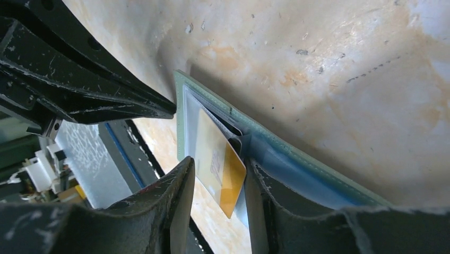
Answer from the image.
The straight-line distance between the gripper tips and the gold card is 2.0 centimeters.
